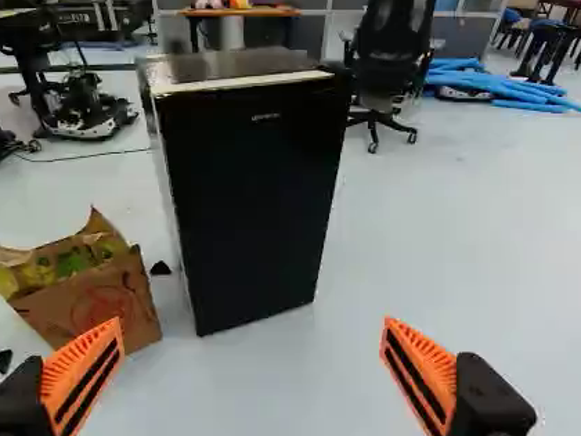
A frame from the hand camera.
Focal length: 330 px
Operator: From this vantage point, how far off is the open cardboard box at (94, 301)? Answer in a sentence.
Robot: The depth of the open cardboard box at (94, 301) is 0.89 metres.
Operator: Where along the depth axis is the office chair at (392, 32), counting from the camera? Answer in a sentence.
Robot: The scene depth at the office chair at (392, 32) is 2.19 metres.
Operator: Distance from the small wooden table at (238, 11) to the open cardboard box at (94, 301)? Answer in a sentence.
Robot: The distance from the open cardboard box at (94, 301) to the small wooden table at (238, 11) is 2.67 metres.
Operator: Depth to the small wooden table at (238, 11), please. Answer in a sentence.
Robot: The camera sees the small wooden table at (238, 11) at a depth of 2.78 metres.
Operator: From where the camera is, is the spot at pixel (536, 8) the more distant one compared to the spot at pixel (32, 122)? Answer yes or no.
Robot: yes
